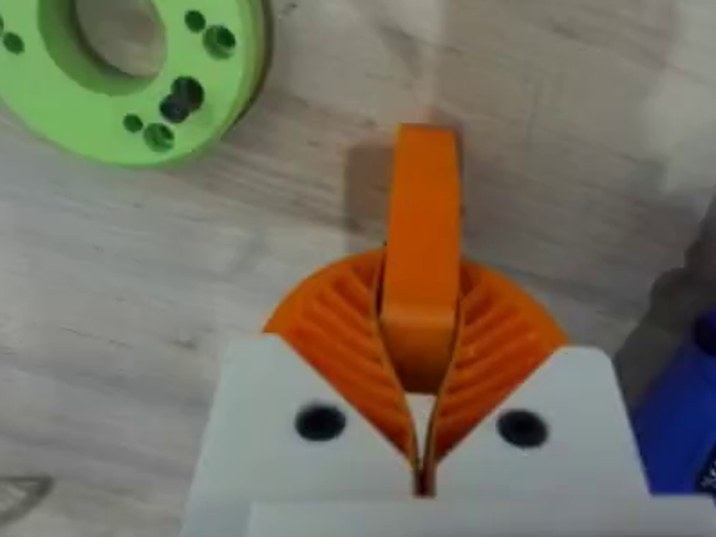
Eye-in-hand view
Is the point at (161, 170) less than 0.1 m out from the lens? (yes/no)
no

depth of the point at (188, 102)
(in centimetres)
20.3 cm

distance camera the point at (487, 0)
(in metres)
0.202 m

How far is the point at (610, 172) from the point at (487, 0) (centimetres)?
7.4 cm

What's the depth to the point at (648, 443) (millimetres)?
247 mm

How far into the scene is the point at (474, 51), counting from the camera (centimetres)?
21.0 cm

